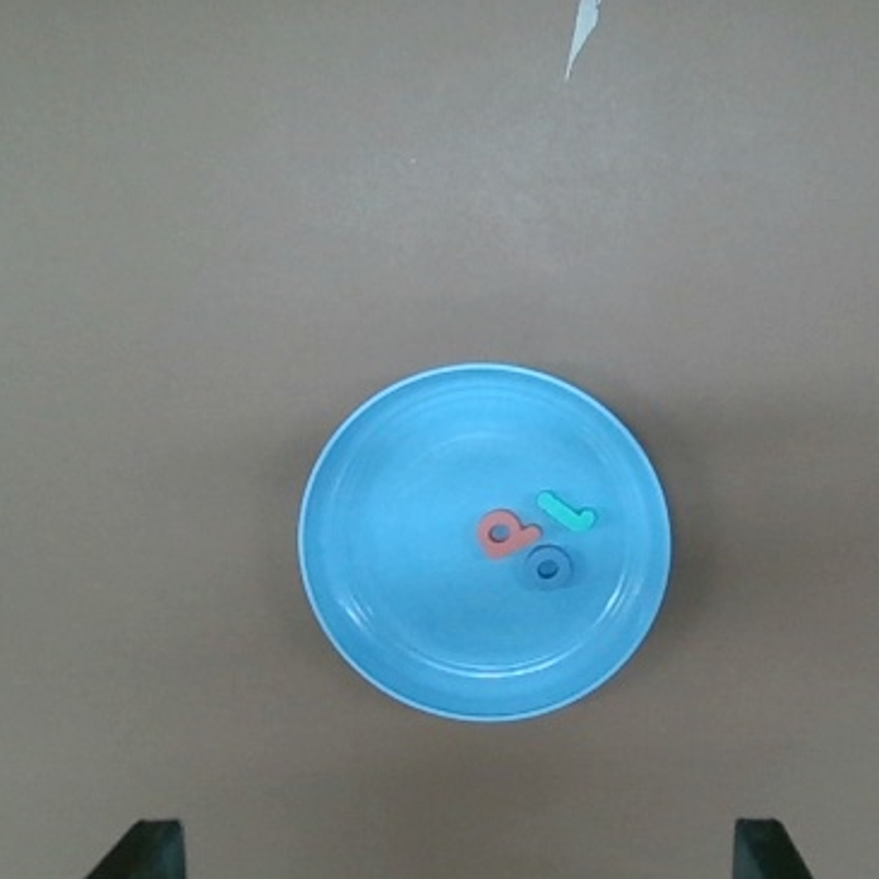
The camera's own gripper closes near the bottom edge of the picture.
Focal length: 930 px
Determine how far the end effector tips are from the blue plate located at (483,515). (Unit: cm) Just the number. 35.0
